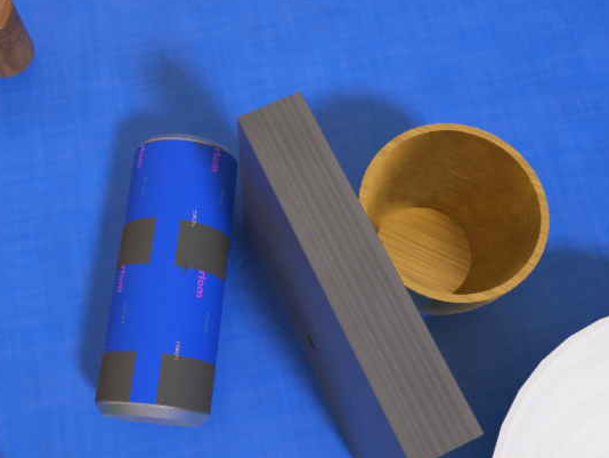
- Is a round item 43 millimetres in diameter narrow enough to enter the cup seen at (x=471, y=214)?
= Yes.
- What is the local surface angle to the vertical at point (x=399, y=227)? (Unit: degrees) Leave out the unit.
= 90
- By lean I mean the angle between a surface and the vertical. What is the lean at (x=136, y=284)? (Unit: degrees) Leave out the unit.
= 63
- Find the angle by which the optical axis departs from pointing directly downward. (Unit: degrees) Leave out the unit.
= 18
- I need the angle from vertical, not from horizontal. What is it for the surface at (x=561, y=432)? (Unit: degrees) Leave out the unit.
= 52
